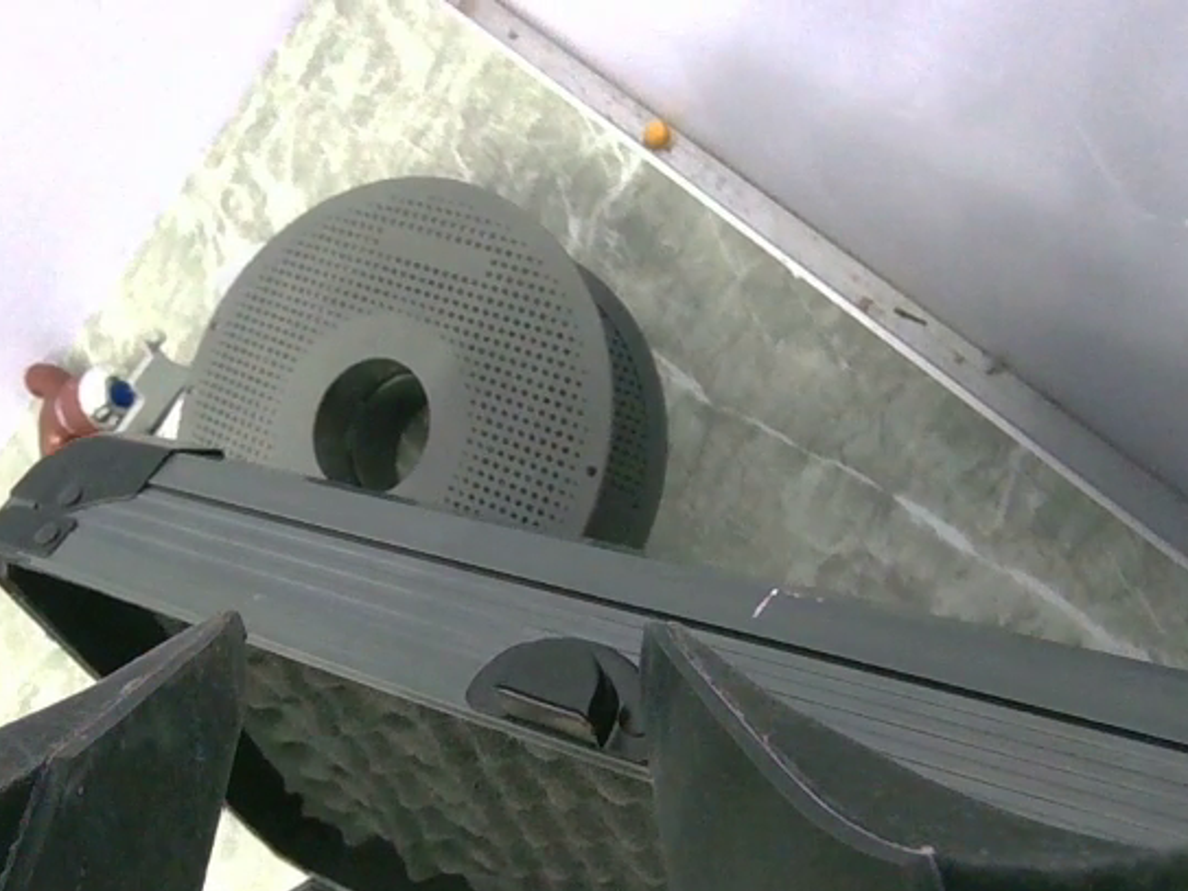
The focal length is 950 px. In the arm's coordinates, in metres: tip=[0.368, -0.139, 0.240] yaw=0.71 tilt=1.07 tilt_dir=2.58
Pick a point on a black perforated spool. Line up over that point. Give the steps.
Black perforated spool: at (421, 362)
Spot straight below the gripper: (498, 640)
Gap right in the picture ≈ -0.110 m
Gap up in the picture ≈ 0.105 m
Picture right, in the arm's axes = (cos(yaw), sin(yaw)) = (cos(0.71), sin(0.71)) = (0.758, 0.652)
Picture up, in the arm's axes = (-sin(yaw), cos(yaw)) = (-0.652, 0.758)
Move = gap right × picture right + gap up × picture up = -0.110 × (0.758, 0.652) + 0.105 × (-0.652, 0.758) = (-0.152, 0.008) m
New position = tip + move = (0.368, -0.139) + (-0.152, 0.008) = (0.216, -0.131) m
Length of the move = √((-0.152)² + 0.008²) = 0.152 m
Lined up before moving (within 0.02 m)? 0.152 ≥ 0.02, so no
